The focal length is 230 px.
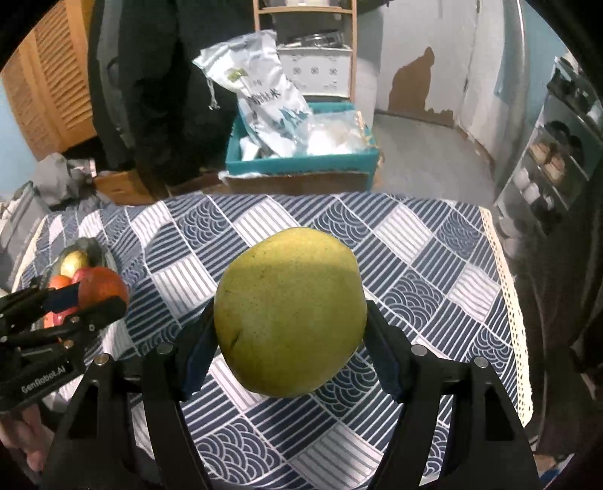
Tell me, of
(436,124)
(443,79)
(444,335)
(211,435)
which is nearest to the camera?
(211,435)

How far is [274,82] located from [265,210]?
1.318ft

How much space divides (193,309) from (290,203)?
0.20 metres

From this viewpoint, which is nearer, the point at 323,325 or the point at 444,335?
the point at 323,325

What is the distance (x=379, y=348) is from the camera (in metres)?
0.08

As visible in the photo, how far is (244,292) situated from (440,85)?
5.945ft

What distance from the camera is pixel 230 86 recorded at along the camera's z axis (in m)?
0.41

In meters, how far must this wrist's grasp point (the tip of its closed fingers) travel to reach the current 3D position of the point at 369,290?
0.19

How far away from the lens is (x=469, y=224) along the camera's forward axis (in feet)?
1.02

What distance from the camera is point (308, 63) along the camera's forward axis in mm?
531

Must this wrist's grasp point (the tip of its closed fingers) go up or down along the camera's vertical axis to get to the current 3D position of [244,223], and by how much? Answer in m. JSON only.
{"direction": "up", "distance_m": 0.067}

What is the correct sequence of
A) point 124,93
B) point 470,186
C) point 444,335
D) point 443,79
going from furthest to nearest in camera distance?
point 443,79, point 470,186, point 124,93, point 444,335

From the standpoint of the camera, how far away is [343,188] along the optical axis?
21.48 inches

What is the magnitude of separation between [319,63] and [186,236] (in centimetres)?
60.2

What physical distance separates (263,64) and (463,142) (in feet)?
4.90

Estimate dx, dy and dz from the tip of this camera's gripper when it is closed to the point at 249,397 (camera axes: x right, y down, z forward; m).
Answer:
(-0.049, 0.136, 0.087)

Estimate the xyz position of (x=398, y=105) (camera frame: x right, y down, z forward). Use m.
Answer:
(0.744, -0.966, 1.289)

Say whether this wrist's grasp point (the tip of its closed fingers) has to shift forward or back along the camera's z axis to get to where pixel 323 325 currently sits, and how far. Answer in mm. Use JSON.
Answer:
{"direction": "back", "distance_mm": 54}

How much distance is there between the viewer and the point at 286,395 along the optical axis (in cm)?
8.0

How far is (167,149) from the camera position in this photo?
1.815ft

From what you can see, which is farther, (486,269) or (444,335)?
(486,269)

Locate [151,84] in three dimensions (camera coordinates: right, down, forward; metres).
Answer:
(-0.339, -0.385, 0.386)

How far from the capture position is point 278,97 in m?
0.52

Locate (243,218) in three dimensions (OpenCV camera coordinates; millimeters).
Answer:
(-73, -38, 346)

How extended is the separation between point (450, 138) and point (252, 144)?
1.46 metres

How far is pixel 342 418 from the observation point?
19.6 centimetres
